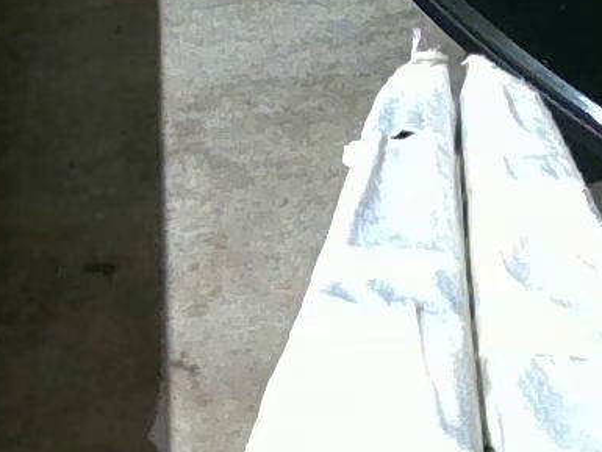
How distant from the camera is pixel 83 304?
2.622ft

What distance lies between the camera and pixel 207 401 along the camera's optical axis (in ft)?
2.467

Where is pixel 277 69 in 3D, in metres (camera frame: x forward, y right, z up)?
(0.885, -0.020, 0.137)

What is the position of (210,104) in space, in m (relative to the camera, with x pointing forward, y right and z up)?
(0.876, -0.078, 0.105)

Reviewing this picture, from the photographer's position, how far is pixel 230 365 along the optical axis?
763mm

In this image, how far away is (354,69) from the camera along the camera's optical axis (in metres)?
0.877

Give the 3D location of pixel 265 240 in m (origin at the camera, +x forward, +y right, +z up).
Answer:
(0.809, -0.028, -0.011)

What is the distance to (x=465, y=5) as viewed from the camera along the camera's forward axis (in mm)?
359

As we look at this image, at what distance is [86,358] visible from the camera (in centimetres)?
77.8

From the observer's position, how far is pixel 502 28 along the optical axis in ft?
1.157

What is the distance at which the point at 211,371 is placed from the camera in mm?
763

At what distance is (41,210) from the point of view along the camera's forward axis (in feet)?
2.765
